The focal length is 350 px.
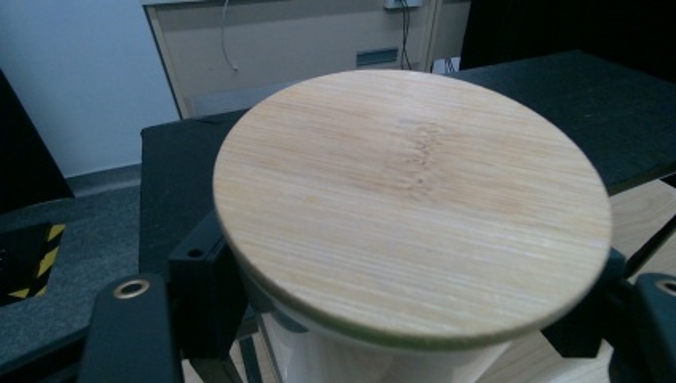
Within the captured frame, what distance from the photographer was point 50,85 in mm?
1213

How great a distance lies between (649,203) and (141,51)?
1.49 meters

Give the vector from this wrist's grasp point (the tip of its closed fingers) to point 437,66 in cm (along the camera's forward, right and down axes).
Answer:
(165.7, 51.0, -64.7)

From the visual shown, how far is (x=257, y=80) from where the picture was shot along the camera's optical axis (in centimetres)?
148.3

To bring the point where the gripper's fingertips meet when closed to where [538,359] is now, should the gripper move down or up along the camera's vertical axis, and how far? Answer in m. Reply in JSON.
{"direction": "down", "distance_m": 0.162}

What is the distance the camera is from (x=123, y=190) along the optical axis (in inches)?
57.20

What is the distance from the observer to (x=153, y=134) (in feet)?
0.94

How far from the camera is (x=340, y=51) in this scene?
1.54 meters

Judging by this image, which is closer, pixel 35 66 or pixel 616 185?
pixel 616 185

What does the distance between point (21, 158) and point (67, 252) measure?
1.131 feet

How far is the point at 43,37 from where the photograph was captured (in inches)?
44.55

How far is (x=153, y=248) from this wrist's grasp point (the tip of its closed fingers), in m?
0.14

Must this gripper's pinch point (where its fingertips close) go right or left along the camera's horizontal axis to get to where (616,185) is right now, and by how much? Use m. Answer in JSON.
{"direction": "right", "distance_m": 0.183}

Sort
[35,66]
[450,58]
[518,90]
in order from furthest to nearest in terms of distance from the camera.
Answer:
[450,58] → [35,66] → [518,90]

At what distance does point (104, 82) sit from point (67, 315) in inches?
32.04

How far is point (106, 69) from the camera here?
1.25 m

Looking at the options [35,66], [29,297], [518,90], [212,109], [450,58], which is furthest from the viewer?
[450,58]

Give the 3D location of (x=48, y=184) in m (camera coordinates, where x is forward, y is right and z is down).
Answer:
(1.212, -1.019, -0.023)

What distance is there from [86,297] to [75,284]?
0.08m

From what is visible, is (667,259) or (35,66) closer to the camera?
(667,259)

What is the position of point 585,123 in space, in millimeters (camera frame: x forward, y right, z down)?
(302, 220, -59)

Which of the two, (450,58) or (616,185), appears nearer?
(616,185)

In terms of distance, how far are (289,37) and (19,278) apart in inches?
50.19

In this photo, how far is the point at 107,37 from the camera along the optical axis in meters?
1.19

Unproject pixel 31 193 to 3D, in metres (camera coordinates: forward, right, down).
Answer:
(1.210, -1.079, 0.011)

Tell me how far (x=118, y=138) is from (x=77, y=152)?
0.538 ft

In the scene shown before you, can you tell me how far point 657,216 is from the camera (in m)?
0.47
